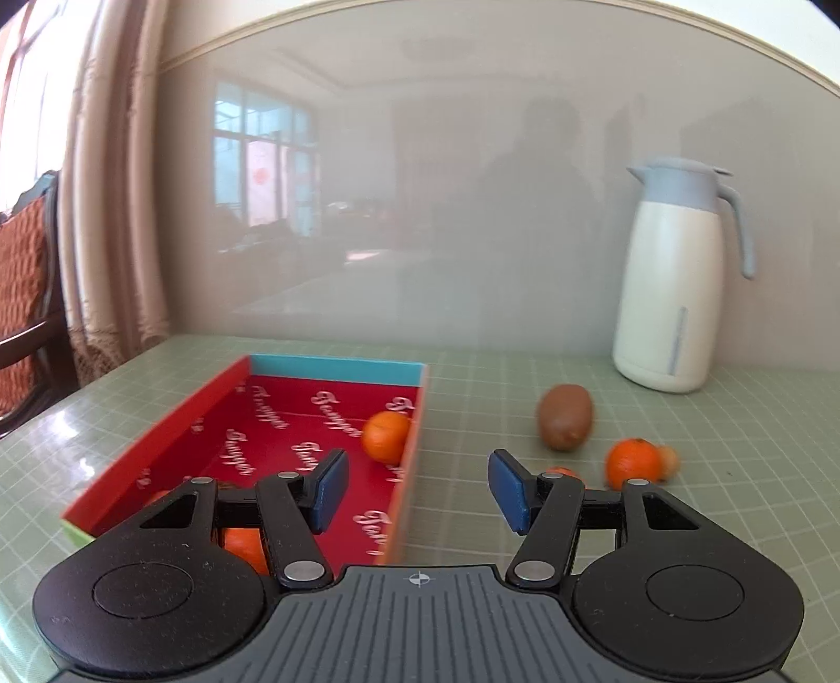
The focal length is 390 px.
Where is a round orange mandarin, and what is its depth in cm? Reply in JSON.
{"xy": [386, 436], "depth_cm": 26.1}
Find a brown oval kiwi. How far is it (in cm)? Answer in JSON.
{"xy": [566, 424], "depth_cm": 27.3}
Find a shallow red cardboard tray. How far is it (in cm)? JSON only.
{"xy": [157, 463], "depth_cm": 20.4}
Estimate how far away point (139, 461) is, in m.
0.188
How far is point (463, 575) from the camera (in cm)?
6.0
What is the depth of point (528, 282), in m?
0.489
